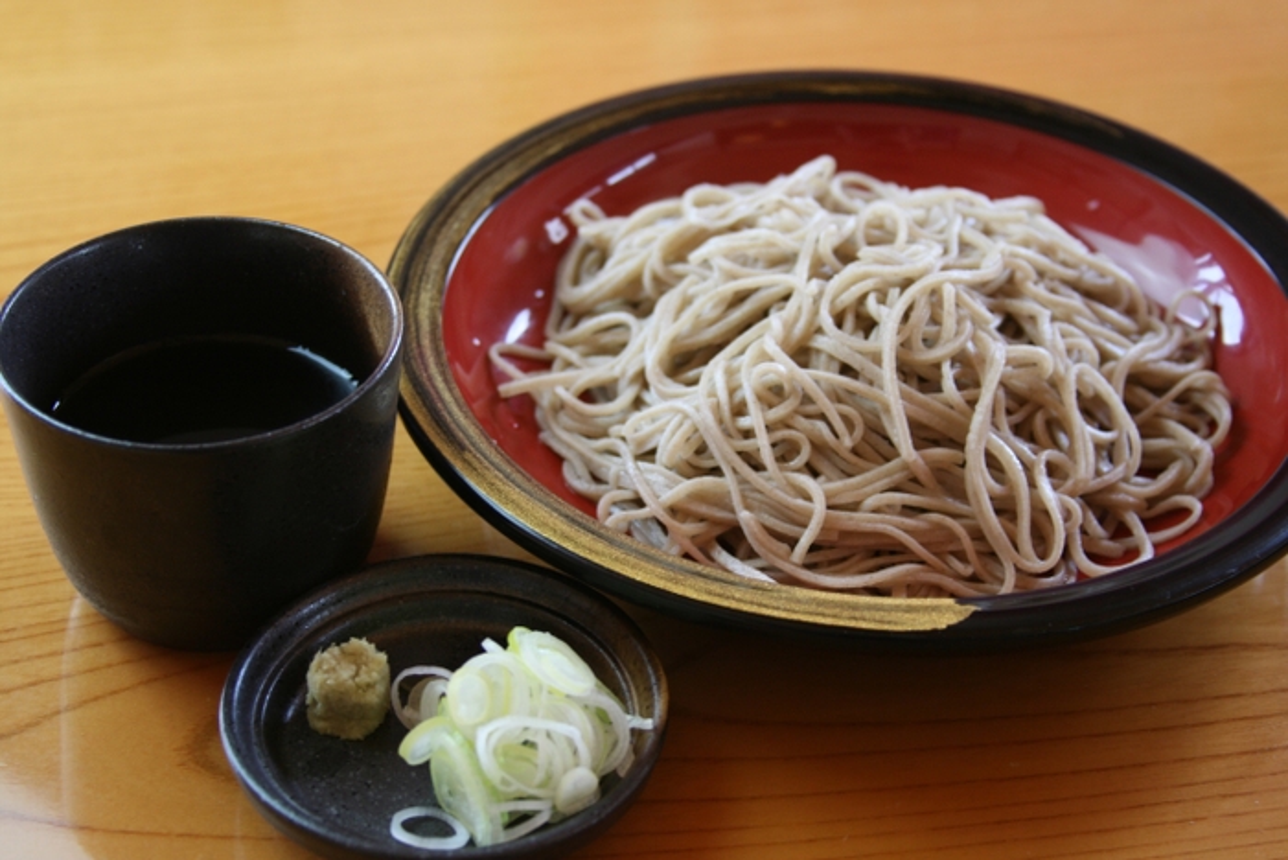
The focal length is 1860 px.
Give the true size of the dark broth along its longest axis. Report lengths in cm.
6.6 cm
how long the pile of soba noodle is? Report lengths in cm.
17.4 cm
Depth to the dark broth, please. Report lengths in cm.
40.7 cm
